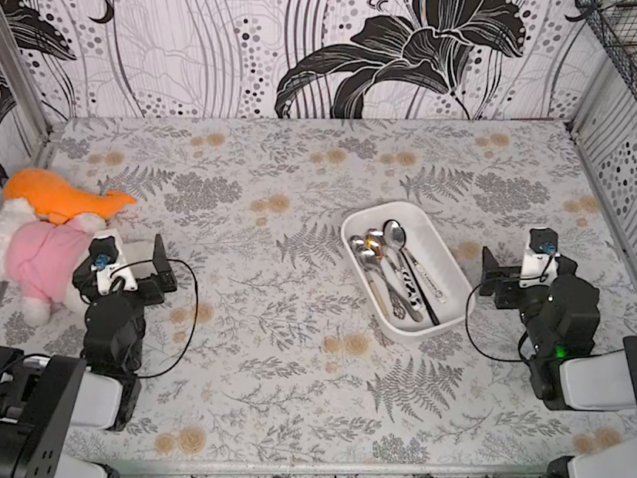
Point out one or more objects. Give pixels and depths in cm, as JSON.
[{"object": "silver spoon spotted handle", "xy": [409, 287], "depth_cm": 95.8}]
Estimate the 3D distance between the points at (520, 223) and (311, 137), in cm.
45.3
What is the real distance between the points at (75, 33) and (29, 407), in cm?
80.5
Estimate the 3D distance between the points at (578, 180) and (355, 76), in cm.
49.9
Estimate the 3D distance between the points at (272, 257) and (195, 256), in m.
0.14
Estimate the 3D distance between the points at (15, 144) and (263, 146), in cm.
51.9
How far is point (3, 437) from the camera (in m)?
0.46
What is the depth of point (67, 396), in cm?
49.7
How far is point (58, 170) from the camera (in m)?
1.18
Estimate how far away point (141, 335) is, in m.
0.77
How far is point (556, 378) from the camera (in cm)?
69.2
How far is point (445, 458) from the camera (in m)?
0.81
